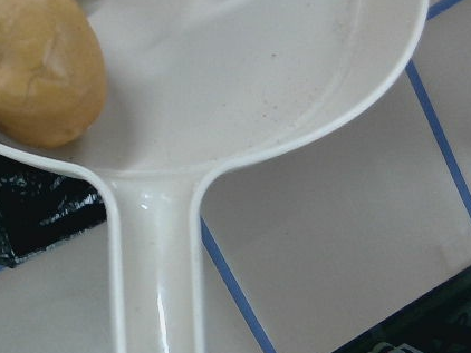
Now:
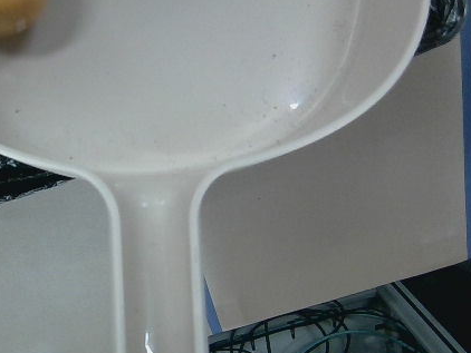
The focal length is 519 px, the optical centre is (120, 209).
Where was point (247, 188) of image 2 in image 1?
[274, 225]
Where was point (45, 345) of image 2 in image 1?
out of view
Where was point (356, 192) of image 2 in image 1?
[368, 209]
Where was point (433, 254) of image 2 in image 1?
[455, 254]
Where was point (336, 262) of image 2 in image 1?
[373, 280]
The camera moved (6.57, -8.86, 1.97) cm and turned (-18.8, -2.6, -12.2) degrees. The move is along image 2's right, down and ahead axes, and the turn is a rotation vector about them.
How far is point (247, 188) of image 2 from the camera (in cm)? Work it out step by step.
Match in image 1: (274, 225)
Lens distortion: small
With the camera's turn undone = (274, 225) rotated by (18.8, 2.6, 12.2) degrees = (317, 88)
Parallax in y = 88 - 188 = -100 px
Pixels from centre = 88 - 209 = -121 px
Depth = (focal length * move down - pixels from centre * move ahead) / parallax = (519 * (-8.86) - (-121) * 1.97) / (-100) = (-4598.34 - (-238.37)) / (-100) = -4359.97 / (-100) = 43.6 cm
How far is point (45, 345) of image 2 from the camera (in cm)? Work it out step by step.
Match in image 1: out of view, so can't triangulate
Depth by eye ~ 49.0 cm
